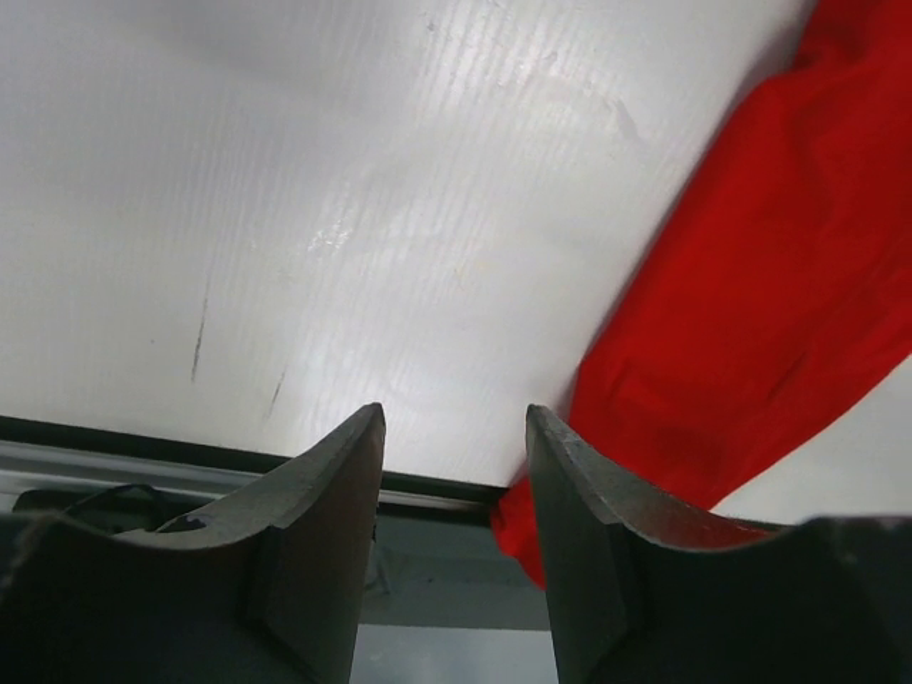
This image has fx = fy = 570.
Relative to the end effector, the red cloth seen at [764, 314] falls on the right.
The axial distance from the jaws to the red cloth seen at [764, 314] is 4.6 inches.
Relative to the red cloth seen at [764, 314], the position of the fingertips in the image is lower.
